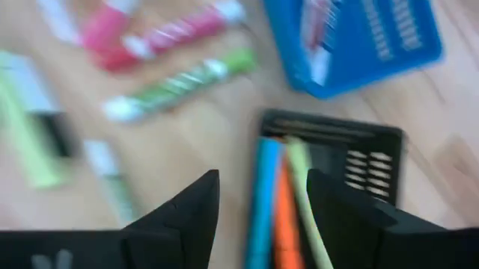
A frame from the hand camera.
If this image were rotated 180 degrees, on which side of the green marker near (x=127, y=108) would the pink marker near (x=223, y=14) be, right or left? Left
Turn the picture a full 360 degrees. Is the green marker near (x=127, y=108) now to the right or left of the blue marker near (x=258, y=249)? Left
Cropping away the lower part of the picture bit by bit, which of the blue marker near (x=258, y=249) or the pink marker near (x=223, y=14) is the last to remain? The pink marker
